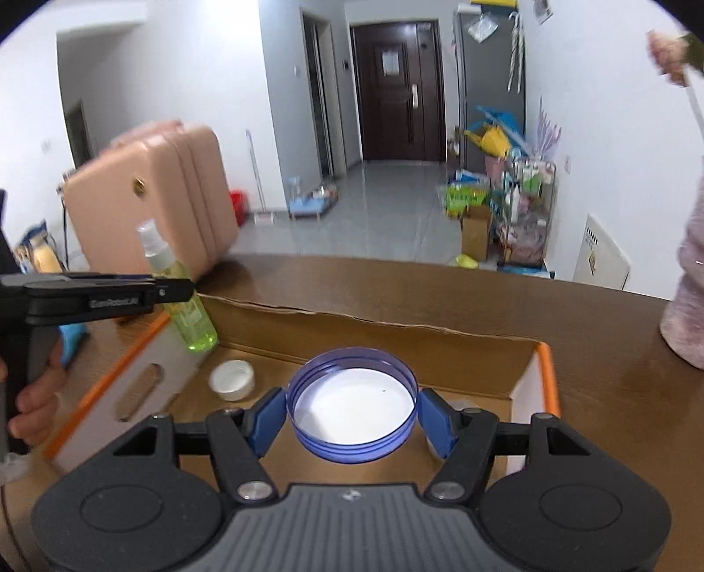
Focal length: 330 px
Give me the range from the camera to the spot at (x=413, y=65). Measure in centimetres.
325.4 cm

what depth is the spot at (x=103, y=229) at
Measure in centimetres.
39.7 cm

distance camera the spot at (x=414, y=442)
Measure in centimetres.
23.4 cm

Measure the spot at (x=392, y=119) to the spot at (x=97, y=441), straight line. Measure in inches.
181.3 in

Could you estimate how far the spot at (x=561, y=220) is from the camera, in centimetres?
137.2 cm

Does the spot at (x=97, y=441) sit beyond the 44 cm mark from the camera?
no

